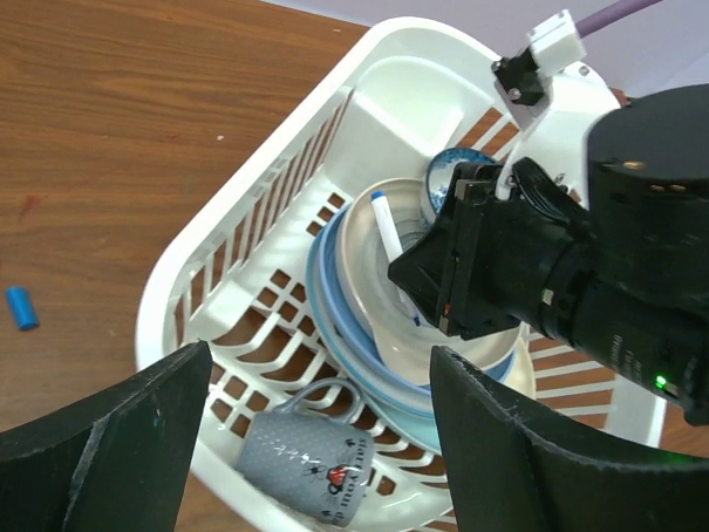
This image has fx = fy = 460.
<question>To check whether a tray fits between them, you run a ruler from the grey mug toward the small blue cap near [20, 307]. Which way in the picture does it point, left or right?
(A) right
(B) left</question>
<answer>B</answer>
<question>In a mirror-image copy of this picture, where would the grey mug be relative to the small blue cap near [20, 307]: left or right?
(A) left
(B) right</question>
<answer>A</answer>
